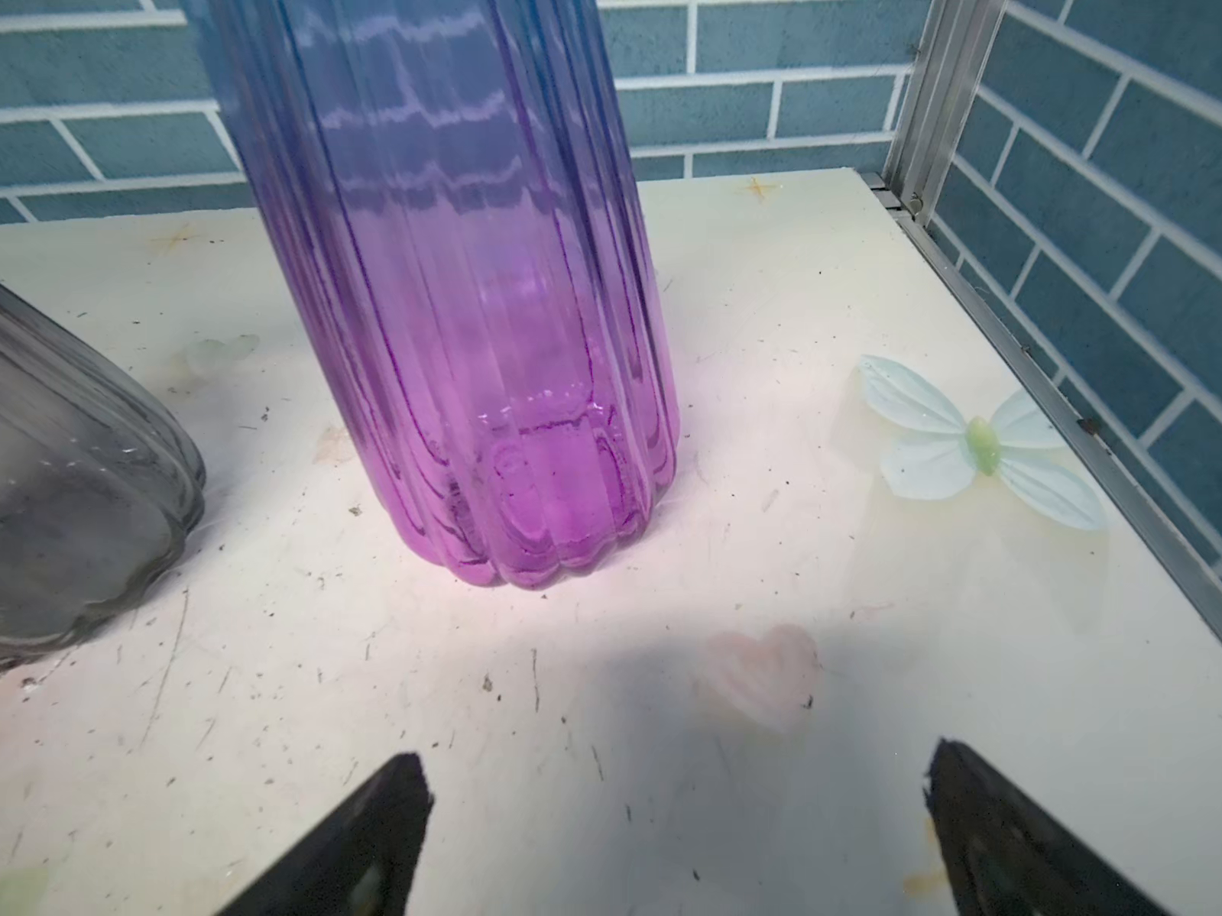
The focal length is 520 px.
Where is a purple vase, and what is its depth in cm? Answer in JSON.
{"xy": [426, 131], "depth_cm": 10.8}
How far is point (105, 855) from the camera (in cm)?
13.8
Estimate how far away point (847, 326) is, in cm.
27.6
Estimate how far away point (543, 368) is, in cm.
14.1
